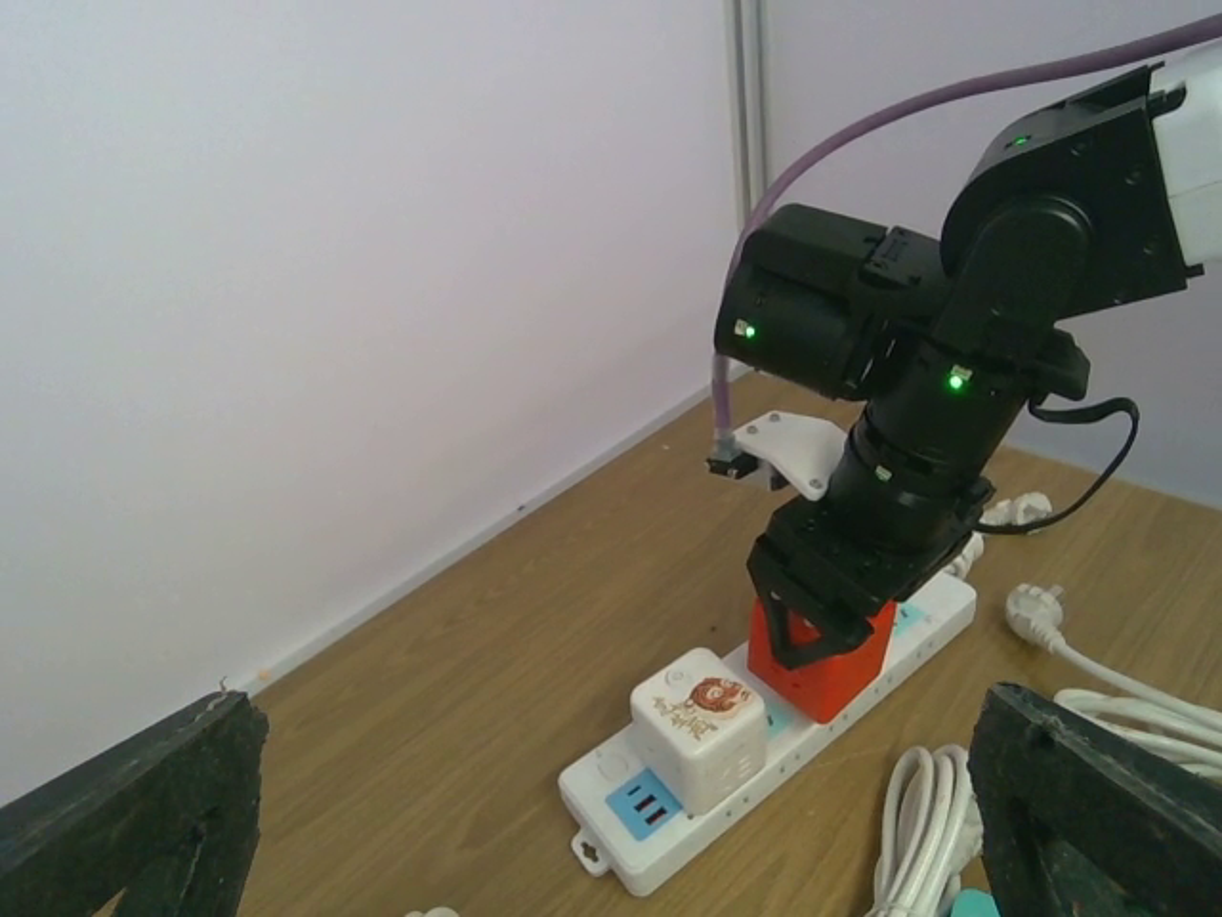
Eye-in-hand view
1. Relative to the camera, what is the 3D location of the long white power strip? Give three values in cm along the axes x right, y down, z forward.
(2.3, 20.2, 39.7)
